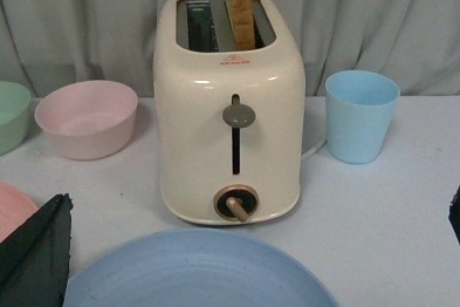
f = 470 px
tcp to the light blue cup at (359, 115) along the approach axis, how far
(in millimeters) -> Roughly 317 millimeters ahead of the tips.
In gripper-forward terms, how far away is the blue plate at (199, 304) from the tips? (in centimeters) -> It's 15.2 centimeters.
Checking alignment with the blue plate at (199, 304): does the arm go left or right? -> Easy: left.
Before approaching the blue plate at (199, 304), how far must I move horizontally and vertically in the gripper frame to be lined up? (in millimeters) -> To line the gripper up with the blue plate at (199, 304) in its own frame, it should move 13 millimeters left and 250 millimeters down.
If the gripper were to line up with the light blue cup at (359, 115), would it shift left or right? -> Right!
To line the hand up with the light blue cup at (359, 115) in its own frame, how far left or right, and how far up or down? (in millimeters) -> Move the gripper 145 millimeters right and 184 millimeters down.
